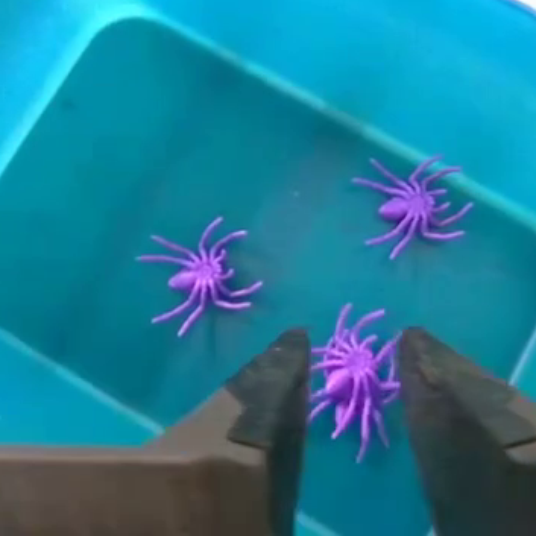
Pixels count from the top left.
What move do the gripper fingers need, in their own frame, to reach the teal bin at (x=6, y=81)? (Unit: cm) Format: JSON Use signs: + is right and down and forward. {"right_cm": -10.3, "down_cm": -5.8, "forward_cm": 6.0}
